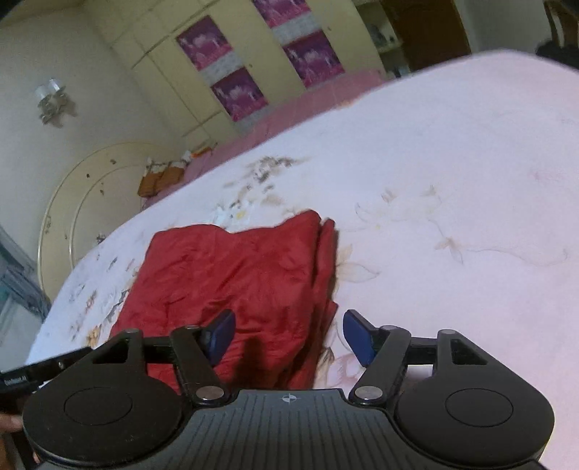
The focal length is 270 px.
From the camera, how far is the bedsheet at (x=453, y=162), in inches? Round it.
About 10 in.
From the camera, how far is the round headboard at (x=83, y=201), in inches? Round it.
About 53 in.
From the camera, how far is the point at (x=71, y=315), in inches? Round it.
About 25 in.
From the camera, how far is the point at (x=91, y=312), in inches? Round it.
About 21 in.
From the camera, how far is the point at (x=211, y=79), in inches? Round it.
About 78 in.
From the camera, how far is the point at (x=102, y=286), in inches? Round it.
About 24 in.
